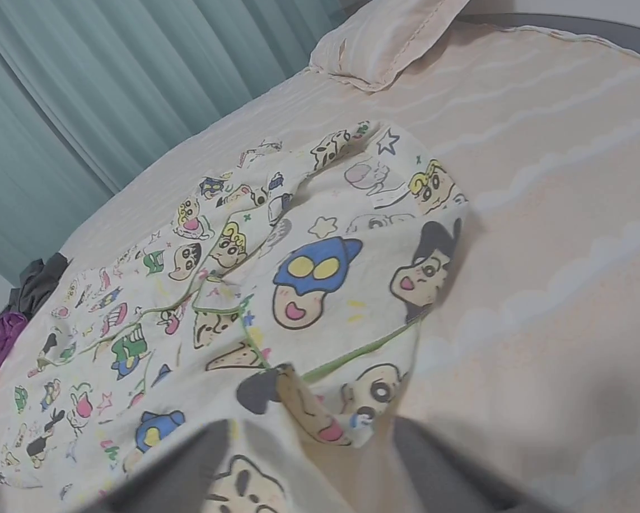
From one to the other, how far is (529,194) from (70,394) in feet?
1.428

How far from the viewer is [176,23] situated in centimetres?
112.5

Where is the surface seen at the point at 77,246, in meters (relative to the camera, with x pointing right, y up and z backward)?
(-0.904, 0.049, -0.876)

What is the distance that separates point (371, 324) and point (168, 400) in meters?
0.115

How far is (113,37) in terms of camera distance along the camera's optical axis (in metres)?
1.069

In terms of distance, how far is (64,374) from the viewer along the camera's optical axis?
9.94 inches

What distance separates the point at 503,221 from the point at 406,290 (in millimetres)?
83

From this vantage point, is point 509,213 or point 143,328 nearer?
point 509,213

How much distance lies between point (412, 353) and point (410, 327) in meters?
0.014

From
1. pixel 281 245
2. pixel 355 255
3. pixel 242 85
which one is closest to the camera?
pixel 355 255

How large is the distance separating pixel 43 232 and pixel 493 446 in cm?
250.4

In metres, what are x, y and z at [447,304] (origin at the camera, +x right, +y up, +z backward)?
(0.065, -0.023, -0.139)

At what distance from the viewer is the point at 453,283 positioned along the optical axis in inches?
5.75

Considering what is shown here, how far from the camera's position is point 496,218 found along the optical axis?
0.164m

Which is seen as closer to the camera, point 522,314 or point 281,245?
point 522,314

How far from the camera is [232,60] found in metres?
1.299

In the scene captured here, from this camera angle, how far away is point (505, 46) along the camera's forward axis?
37.5 cm

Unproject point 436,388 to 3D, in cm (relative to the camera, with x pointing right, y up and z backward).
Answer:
(5.1, -5.6, -11.3)

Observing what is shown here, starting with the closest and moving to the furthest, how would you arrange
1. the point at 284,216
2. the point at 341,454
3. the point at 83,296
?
the point at 341,454, the point at 284,216, the point at 83,296

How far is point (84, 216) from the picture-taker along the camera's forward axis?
1.574 m

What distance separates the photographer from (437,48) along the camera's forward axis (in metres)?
0.468

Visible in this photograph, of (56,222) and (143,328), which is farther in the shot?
(56,222)

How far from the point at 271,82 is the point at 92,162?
3.814ft
